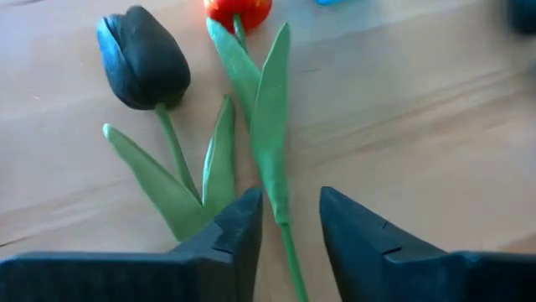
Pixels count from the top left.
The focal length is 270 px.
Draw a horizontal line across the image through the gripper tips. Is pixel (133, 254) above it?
No.
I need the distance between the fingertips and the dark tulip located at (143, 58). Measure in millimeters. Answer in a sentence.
It measures 87 millimeters.
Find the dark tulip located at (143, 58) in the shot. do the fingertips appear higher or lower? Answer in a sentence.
The fingertips are lower in the shot.
